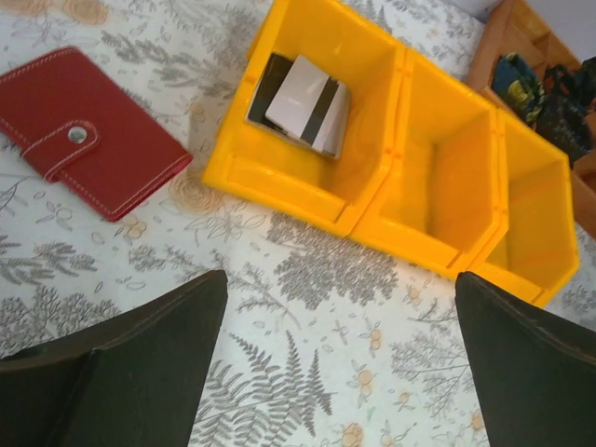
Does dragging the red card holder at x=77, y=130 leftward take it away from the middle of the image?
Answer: Yes
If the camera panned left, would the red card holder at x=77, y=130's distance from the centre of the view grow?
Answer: No
